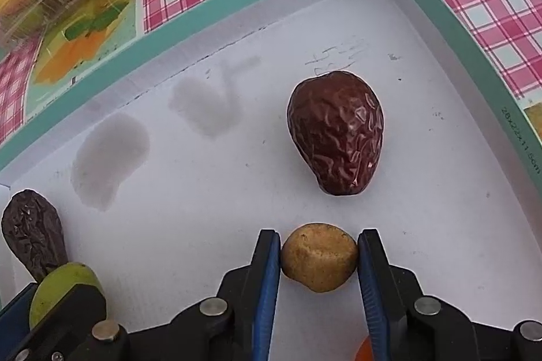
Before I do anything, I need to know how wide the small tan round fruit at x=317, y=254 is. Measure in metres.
0.025

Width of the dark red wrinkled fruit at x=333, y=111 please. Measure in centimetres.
3.1

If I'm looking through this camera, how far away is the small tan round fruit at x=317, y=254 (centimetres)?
11.2

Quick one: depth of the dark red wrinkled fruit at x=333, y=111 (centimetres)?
11.7

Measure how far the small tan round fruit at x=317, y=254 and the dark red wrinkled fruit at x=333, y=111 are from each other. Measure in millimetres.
47

